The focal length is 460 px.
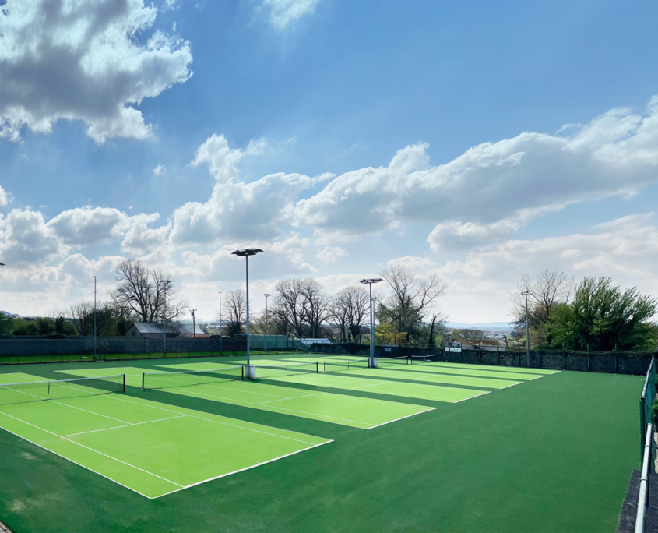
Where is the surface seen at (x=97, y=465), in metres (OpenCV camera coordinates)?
(-5.47, 4.70, 10.85)

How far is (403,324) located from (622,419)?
56956mm

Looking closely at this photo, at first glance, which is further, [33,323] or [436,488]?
[33,323]

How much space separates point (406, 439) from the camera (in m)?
13.8

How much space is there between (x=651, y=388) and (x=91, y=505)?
22.2 metres

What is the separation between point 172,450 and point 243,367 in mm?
16380

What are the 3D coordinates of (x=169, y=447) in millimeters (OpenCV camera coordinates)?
(-4329, 4910, 12445)

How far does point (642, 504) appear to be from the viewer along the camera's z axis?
528 cm

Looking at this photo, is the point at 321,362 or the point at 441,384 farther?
the point at 321,362

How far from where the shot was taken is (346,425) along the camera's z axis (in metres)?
15.6

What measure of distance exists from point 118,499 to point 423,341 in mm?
68303

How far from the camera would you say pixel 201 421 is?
15.9m

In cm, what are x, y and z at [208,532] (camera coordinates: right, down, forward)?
(-200, 440, 759)

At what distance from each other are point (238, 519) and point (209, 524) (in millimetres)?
505

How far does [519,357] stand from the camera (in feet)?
144

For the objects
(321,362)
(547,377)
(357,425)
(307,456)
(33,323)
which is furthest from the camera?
(33,323)

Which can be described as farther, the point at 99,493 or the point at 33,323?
the point at 33,323

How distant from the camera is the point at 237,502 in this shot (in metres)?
8.77

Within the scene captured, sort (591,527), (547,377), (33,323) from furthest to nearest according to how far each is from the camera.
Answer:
(33,323) → (547,377) → (591,527)

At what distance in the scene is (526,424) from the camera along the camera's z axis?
16.5 m

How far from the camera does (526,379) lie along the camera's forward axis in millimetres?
31812

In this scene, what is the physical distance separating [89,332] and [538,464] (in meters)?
76.4

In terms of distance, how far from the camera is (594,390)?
2628cm
